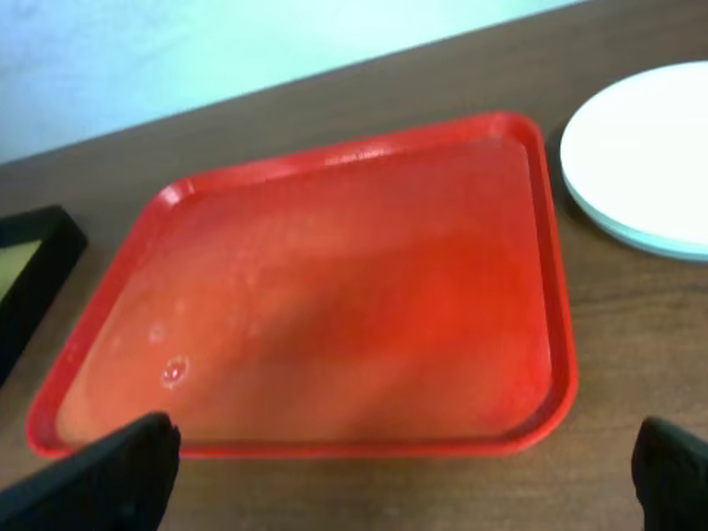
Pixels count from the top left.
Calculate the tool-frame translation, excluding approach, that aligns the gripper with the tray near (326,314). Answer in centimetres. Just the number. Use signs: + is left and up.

(5.9, -11.3)

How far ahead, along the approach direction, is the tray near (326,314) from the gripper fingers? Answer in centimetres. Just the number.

23.9

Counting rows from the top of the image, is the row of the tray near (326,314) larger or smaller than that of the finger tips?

smaller

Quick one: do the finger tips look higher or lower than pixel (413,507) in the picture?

higher

